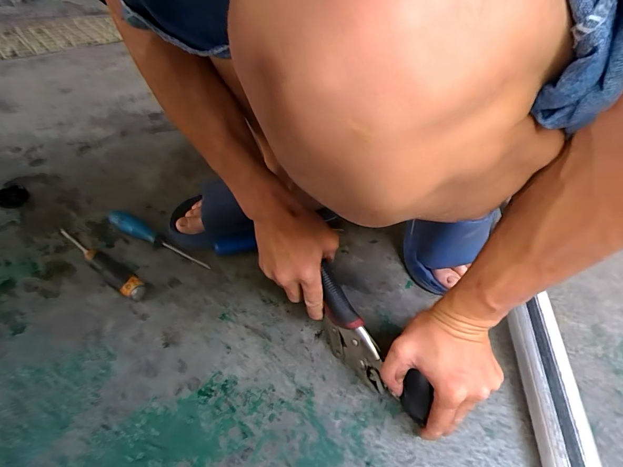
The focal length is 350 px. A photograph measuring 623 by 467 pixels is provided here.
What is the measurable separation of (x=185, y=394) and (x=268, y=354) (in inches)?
3.95

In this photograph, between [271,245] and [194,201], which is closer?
[271,245]

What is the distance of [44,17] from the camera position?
49.11 inches

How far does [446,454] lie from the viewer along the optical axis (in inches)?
14.68

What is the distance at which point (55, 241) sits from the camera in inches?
20.06

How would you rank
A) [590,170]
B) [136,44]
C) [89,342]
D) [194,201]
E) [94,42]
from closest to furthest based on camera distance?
[590,170] → [136,44] → [89,342] → [194,201] → [94,42]

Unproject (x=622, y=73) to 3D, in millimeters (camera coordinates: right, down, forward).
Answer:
(120, -62, 135)

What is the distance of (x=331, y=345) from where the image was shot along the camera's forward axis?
442mm

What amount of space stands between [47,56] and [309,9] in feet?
4.281

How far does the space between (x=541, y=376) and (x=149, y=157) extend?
737mm

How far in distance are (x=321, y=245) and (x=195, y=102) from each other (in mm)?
194

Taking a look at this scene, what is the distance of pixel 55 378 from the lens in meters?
0.389

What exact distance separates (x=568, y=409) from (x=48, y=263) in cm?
67.7

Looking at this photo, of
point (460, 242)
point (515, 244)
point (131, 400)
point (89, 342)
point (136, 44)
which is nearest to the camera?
point (515, 244)

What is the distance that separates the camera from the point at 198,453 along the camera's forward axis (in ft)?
1.142

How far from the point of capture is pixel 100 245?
0.521m

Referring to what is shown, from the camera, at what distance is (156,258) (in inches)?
20.32

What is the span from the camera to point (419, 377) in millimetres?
361

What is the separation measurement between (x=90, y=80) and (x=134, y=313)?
0.779 metres

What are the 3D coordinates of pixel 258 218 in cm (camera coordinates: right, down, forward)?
(-6.0, -1.7, 39.4)

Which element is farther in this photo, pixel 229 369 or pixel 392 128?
pixel 229 369

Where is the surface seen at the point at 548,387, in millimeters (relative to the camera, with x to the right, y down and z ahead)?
(265, 173, 393)

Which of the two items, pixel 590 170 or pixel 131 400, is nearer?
pixel 590 170
